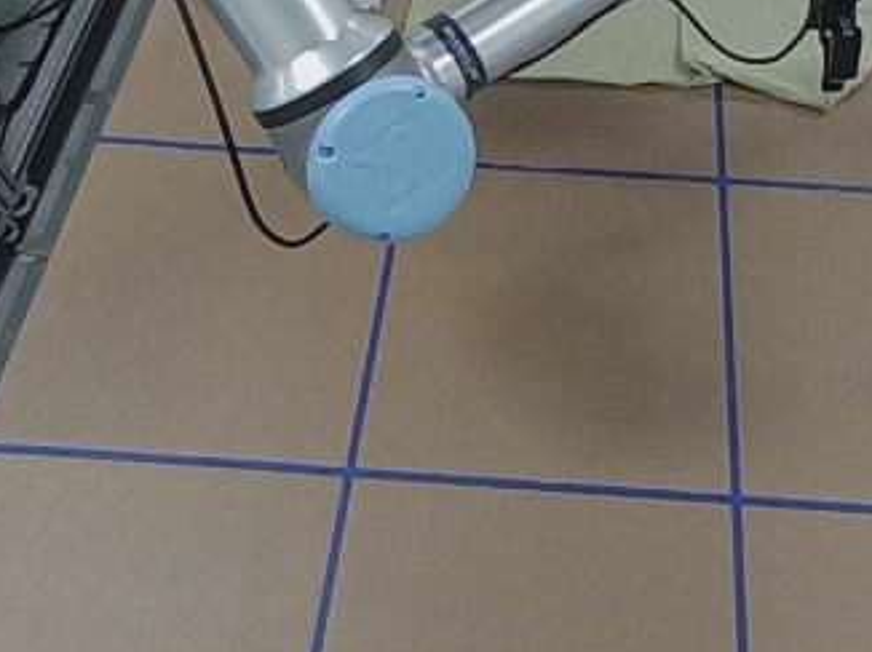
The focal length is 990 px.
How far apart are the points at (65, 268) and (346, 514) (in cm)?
46.2
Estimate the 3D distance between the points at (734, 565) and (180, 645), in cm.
53.4
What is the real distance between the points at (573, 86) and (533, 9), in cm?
48.1
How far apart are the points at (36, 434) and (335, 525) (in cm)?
34.2
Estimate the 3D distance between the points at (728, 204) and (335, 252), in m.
0.483
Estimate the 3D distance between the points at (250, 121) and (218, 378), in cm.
36.5
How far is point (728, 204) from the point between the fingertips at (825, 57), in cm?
23.7
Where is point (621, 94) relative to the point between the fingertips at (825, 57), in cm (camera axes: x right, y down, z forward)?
-19.7, 1.4, 25.8
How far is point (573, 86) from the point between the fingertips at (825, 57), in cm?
37.2
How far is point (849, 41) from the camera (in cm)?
94.7
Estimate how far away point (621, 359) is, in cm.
109.9
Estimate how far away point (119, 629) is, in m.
0.938
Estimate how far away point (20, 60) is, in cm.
232.7
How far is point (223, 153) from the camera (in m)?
1.262
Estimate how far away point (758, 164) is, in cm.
125.7
